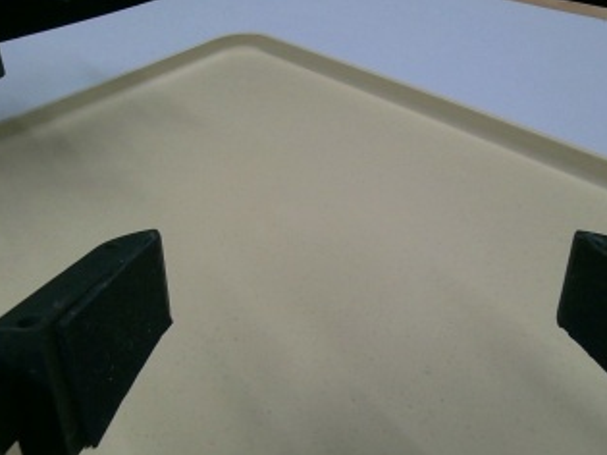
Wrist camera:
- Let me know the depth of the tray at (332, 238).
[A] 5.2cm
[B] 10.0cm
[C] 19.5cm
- [C] 19.5cm
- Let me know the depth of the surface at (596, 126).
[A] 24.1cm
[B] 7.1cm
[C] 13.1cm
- [A] 24.1cm
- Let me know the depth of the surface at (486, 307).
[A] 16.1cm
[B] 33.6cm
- [A] 16.1cm
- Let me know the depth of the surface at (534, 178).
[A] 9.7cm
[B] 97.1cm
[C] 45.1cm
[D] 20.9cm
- [D] 20.9cm
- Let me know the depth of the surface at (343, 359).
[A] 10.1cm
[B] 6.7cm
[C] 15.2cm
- [C] 15.2cm
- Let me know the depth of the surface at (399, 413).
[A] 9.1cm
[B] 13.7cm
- [B] 13.7cm
